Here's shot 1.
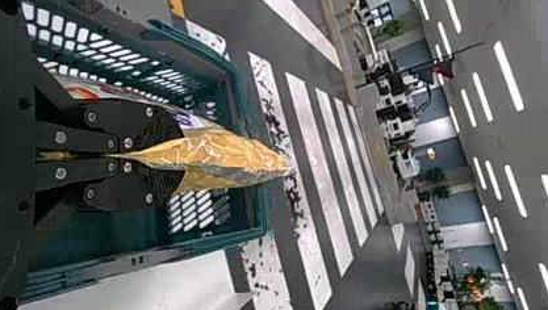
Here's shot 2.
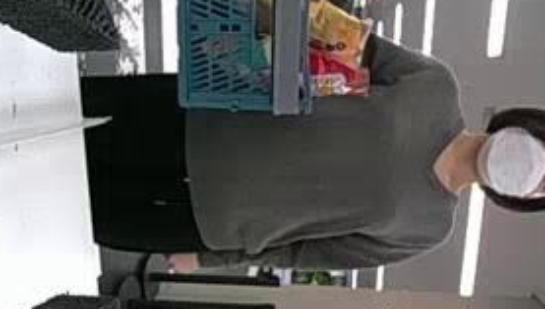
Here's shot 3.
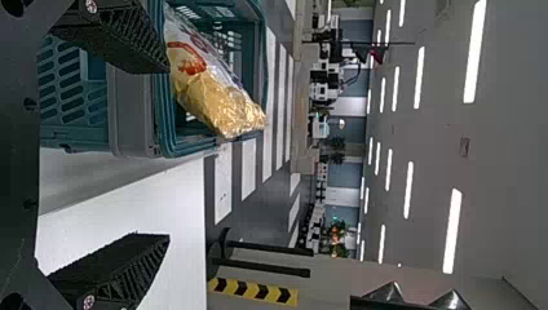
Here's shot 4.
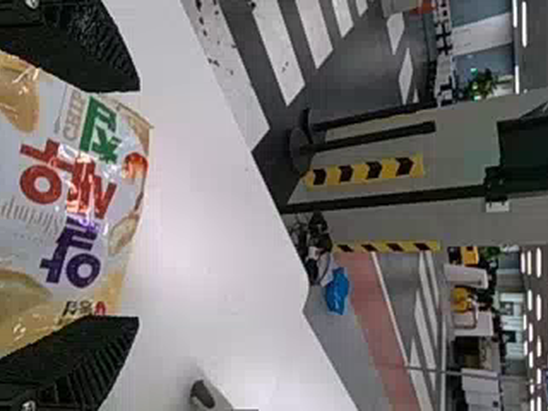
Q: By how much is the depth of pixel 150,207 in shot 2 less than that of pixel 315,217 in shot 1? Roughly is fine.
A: 6 ft
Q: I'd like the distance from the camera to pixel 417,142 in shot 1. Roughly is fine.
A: Around 41 ft
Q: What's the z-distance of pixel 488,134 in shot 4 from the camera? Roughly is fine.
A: Around 7 ft
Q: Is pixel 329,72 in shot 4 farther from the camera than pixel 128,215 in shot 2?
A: Yep
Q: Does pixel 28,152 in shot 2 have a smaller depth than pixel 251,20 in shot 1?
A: Yep
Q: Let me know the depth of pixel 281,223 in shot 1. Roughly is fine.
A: Around 7 ft
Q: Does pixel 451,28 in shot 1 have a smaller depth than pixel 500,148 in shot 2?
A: Nope
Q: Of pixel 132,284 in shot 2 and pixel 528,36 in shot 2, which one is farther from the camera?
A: Pixel 528,36 in shot 2
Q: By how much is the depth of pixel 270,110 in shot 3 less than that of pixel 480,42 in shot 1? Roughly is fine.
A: 4 ft
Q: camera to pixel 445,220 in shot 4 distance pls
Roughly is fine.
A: Around 8 ft
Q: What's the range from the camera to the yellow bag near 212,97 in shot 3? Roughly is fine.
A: Around 1 ft
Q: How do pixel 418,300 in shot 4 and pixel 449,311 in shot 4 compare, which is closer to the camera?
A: Pixel 418,300 in shot 4
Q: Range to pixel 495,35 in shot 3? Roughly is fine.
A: Around 10 ft
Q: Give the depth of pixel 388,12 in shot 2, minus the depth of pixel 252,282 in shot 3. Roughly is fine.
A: 21 ft
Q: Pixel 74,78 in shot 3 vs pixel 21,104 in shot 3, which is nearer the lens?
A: Pixel 21,104 in shot 3
